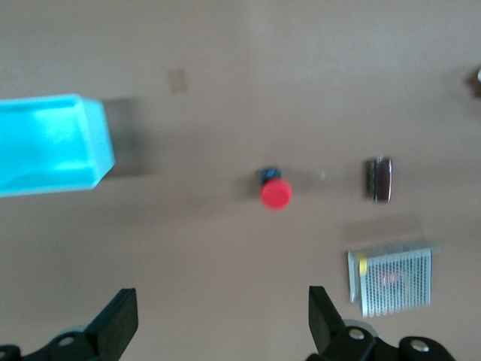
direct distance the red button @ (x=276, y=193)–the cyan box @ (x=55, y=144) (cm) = 31.7
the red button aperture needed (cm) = 3.8
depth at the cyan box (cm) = 41.0
